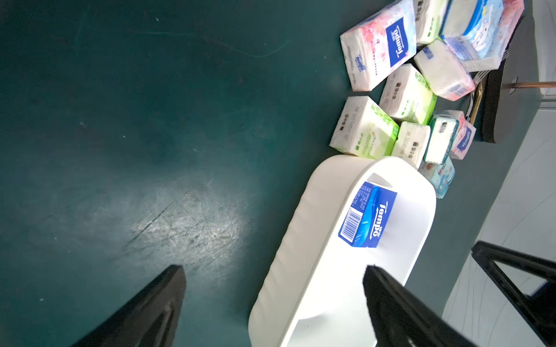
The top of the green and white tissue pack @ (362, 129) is 1.0 inches above the table.
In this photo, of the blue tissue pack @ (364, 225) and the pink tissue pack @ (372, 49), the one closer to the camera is the pink tissue pack.
